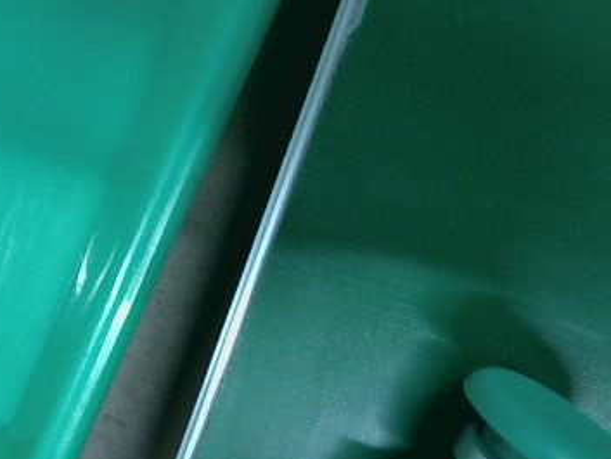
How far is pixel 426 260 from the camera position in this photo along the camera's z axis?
0.539 ft

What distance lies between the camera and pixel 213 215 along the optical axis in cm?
22.6

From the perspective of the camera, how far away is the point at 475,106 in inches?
6.23

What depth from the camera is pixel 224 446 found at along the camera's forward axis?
0.555 feet

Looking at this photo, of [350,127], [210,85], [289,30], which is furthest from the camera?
[289,30]

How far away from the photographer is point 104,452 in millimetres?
238

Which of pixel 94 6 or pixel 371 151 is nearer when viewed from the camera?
pixel 371 151

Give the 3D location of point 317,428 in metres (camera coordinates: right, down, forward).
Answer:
(0.003, 0.042, 0.170)

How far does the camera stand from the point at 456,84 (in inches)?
6.18

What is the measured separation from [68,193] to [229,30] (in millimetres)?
67

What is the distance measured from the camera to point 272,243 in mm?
161

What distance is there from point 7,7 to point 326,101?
101mm

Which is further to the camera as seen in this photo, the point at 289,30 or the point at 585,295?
the point at 289,30

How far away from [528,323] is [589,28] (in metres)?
0.061

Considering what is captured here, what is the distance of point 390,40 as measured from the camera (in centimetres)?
15.4

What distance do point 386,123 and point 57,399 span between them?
0.115 meters

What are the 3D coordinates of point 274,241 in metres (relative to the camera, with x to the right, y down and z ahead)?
(-0.006, 0.002, 0.161)

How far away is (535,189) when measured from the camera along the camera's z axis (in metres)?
0.163

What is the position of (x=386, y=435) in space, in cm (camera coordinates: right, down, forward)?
(1.7, 4.4, 17.2)

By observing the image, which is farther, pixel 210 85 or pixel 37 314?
pixel 37 314

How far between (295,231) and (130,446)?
0.112 m

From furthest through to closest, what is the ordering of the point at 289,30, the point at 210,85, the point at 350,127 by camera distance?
1. the point at 289,30
2. the point at 210,85
3. the point at 350,127

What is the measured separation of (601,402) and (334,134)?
0.082 m
